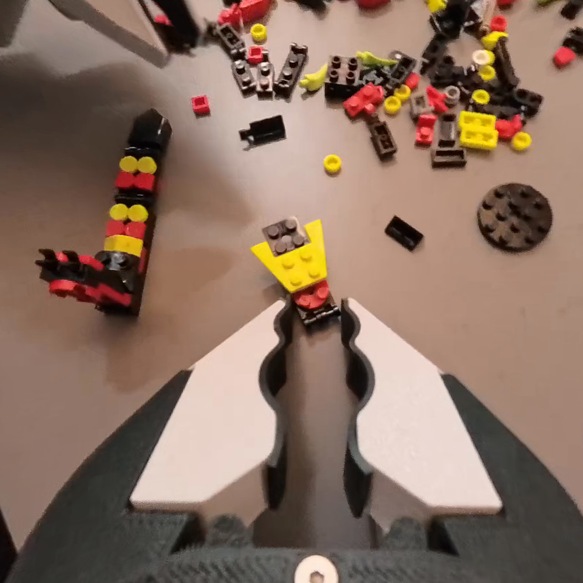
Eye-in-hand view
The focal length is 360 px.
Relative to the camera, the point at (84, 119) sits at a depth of two hundred two millimetres.
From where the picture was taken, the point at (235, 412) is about eighty millimetres away.
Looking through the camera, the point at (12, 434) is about one hundred fifty-three millimetres away.
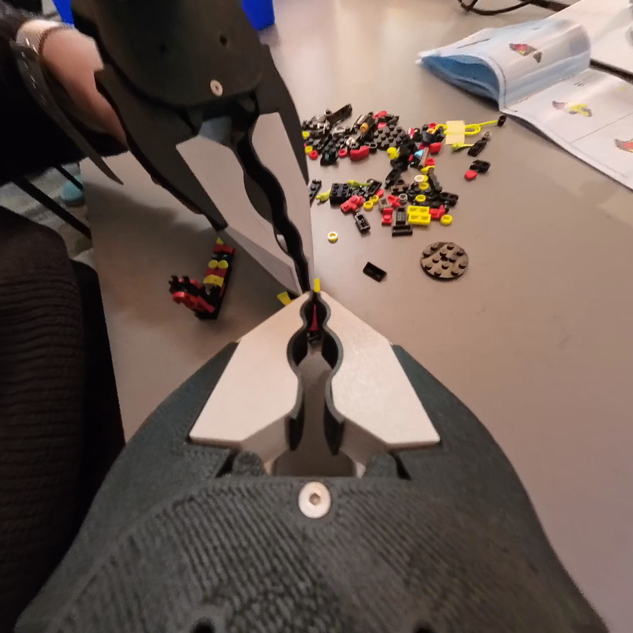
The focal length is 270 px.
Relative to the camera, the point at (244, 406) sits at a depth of seventy-two millimetres.
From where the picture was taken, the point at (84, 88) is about one hundred fifty millimetres away.
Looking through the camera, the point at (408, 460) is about sixty millimetres away.
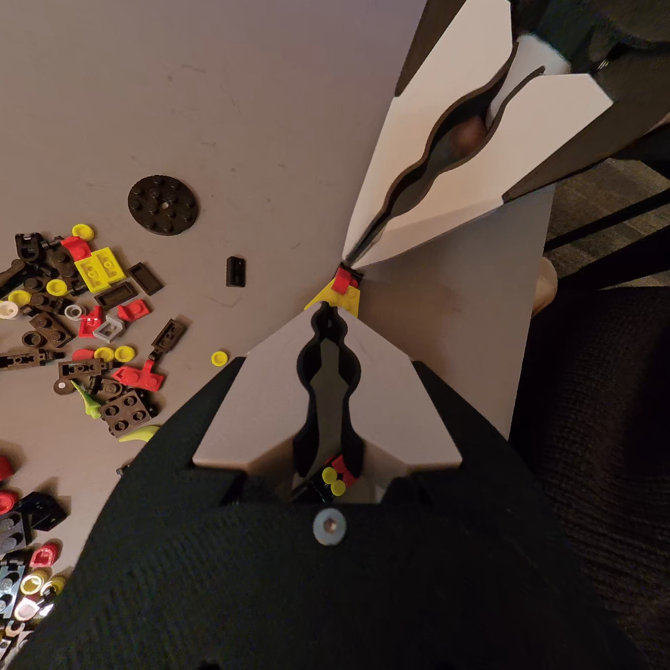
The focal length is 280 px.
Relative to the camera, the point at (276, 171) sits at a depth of one hundred seventy millimetres.
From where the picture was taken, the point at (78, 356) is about one hundred thirty-two millimetres away.
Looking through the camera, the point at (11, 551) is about one hundred eighteen millimetres away.
